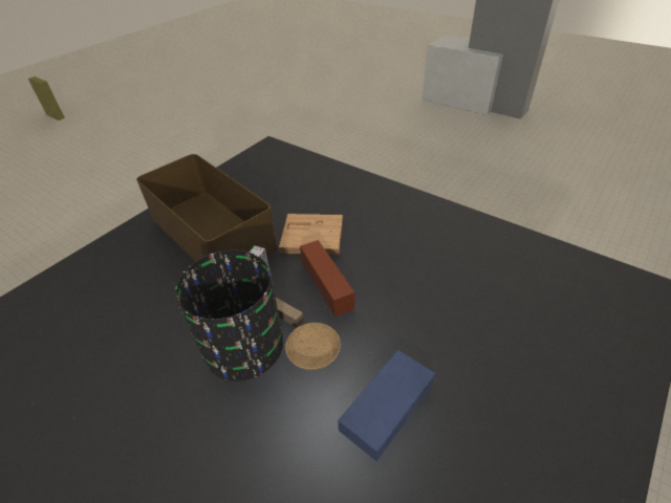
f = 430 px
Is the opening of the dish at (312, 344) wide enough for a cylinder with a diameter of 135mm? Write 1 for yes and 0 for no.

0

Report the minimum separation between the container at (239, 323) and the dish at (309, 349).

11mm.

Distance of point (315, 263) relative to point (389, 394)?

284mm.

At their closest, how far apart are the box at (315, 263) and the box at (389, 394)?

127mm.

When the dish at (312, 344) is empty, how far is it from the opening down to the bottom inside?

21mm.

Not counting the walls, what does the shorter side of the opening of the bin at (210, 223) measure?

142mm.

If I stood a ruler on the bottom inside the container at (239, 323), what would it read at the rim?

155mm.

